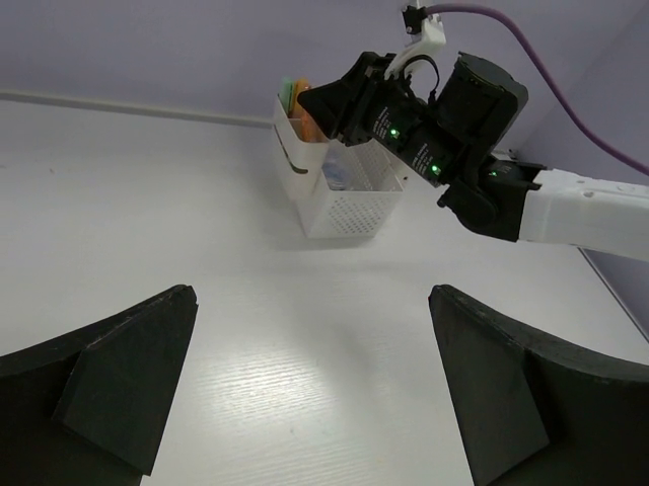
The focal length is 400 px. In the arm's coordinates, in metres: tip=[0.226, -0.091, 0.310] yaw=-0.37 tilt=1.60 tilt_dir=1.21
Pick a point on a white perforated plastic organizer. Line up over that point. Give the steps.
White perforated plastic organizer: pixel (357, 212)
Going straight down, the gripper lands at: (220, 467)
Gap right in the image ≈ 0.128 m
Gap up in the image ≈ 0.318 m
Image right, in the arm's axes = (cos(yaw), sin(yaw)) = (cos(-0.37), sin(-0.37)) = (0.932, -0.362)
Image up, in the arm's axes = (-sin(yaw), cos(yaw)) = (0.362, 0.932)
Move = gap right × image right + gap up × image up = 0.128 × (0.932, -0.362) + 0.318 × (0.362, 0.932) = (0.234, 0.250) m
Goal = tip + move = (0.226, -0.091) + (0.234, 0.250) = (0.460, 0.159) m
Distance to move = √(0.234² + 0.250²) = 0.342 m
Lined up before moving (within 0.02 m)? 0.342 ≥ 0.02, so no
